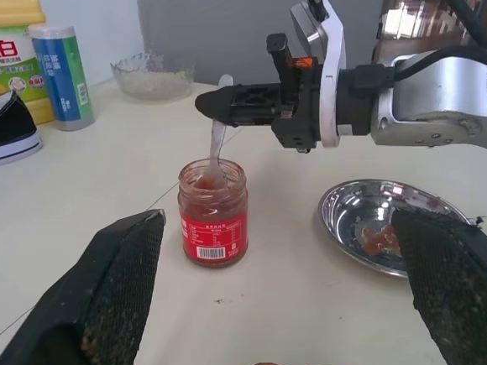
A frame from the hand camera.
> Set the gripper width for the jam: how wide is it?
54 mm
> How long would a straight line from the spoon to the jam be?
48 mm
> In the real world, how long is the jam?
89 mm
